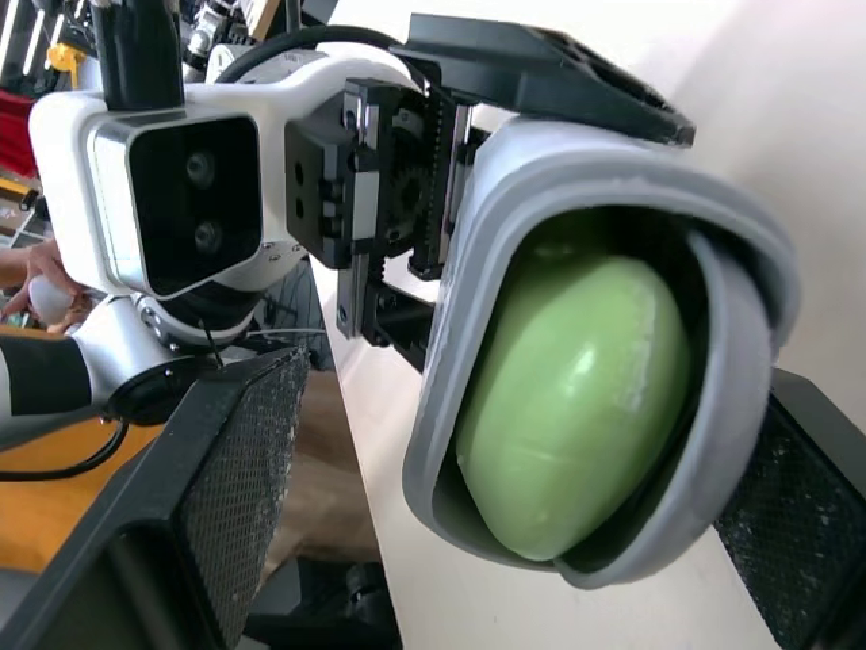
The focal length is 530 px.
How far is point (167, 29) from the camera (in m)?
0.12
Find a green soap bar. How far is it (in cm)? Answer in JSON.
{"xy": [578, 386], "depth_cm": 5.9}
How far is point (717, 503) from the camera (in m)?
0.06
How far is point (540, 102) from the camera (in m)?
0.10
